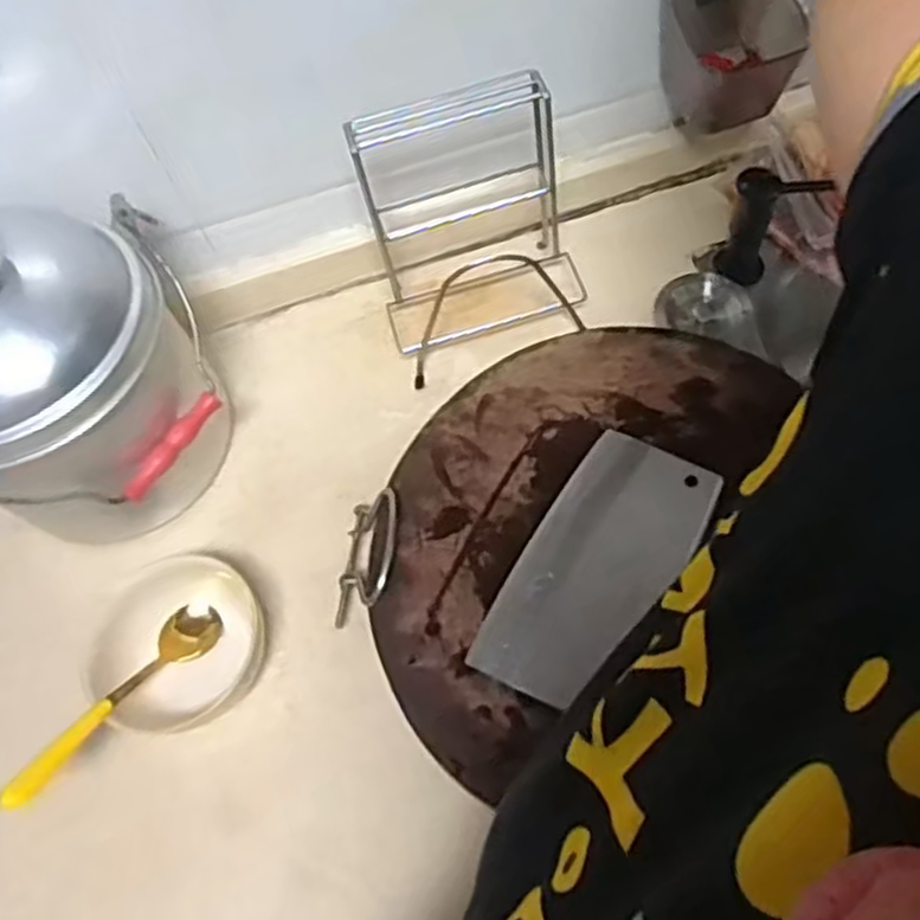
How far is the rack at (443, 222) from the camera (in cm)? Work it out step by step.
Edge pixels: (445, 92), (502, 331)
True size across the line of sight ≈ 19.7 cm
Apparent size = √((502 − 445)² + (331 − 92)²) = 246 px
Focal length ≈ 860 px
Distance = focal length × true size ÷ apparent size = 860 × 19.7 ÷ 246 = 68.9 cm
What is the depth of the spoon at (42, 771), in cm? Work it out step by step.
Edge pixels: (0, 800), (219, 614)
True size across the line of sight ≈ 18.8 cm
Apparent size = √((219 − 0)² + (800 − 614)²) = 287 px
Distance = focal length × true size ÷ apparent size = 860 × 18.8 ÷ 287 = 56.3 cm
